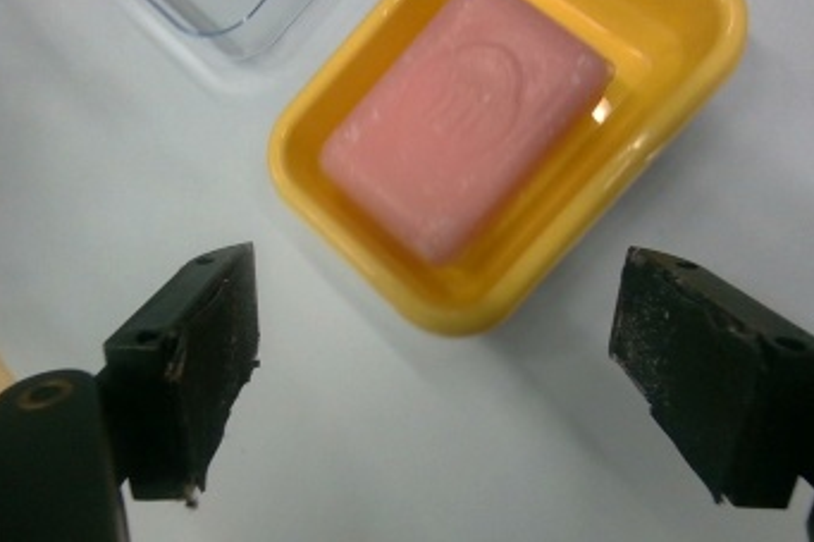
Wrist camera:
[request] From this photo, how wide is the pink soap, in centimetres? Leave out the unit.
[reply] 5.0
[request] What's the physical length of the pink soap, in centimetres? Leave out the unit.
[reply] 7.5
